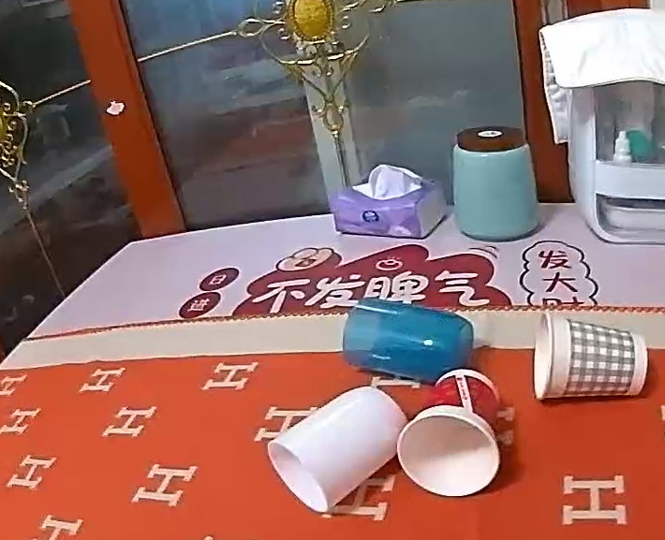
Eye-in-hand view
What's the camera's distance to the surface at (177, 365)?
63.8 cm
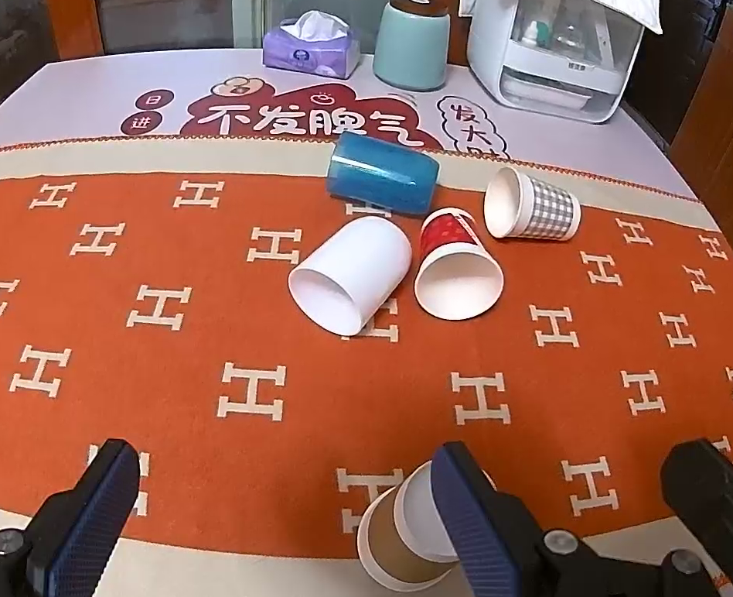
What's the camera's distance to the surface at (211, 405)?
33.0 cm
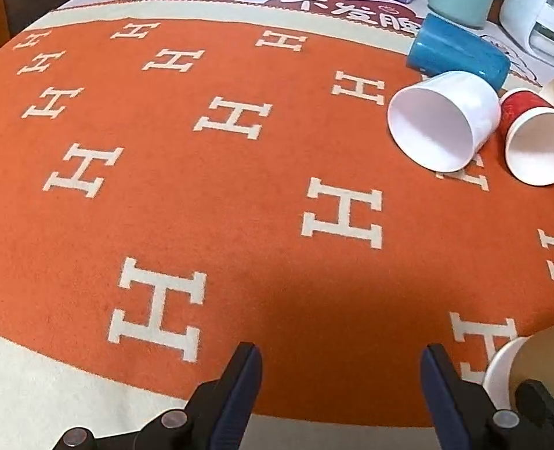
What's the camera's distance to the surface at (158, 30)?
35.7 cm
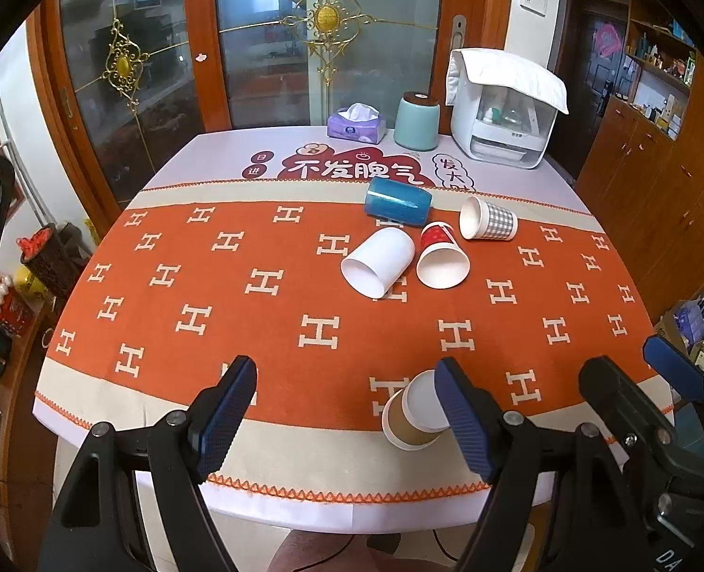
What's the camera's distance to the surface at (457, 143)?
71.2 cm
